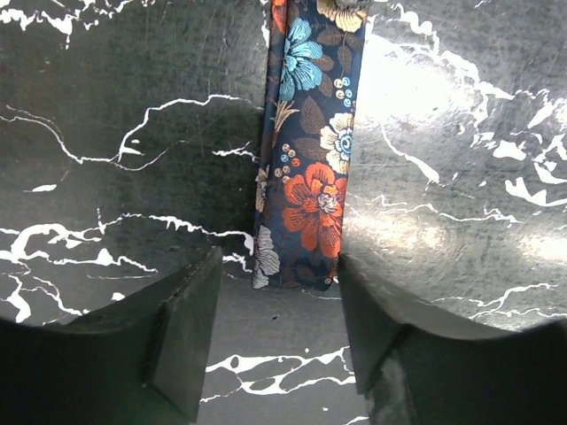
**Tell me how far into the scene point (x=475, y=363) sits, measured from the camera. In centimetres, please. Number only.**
4.8

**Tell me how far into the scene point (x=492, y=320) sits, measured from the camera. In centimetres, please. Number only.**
17.6

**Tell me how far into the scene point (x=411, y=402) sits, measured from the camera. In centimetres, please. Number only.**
6.9

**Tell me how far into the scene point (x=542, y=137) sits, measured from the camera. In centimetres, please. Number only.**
15.2

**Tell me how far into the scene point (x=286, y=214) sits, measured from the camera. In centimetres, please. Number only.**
12.6

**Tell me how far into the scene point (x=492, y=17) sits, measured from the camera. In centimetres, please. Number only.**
13.8

